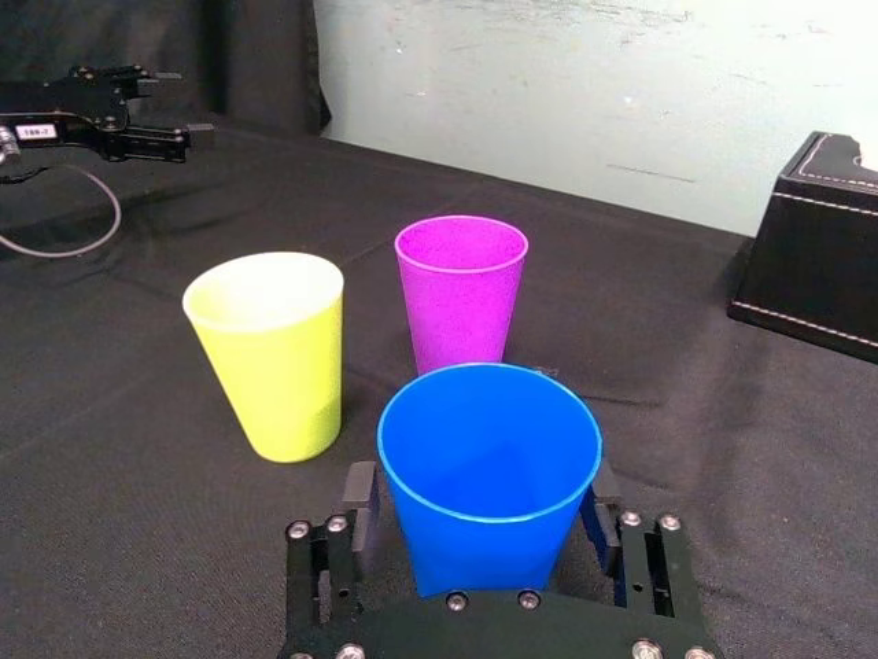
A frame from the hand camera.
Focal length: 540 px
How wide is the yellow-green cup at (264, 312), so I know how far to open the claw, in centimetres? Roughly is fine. Around 5 centimetres.
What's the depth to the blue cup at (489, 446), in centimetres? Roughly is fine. Around 19 centimetres.
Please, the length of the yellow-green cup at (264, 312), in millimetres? Around 93 millimetres.
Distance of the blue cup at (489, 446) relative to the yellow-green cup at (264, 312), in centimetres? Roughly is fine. Around 13 centimetres.
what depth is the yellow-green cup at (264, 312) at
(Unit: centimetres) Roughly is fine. Around 25 centimetres.
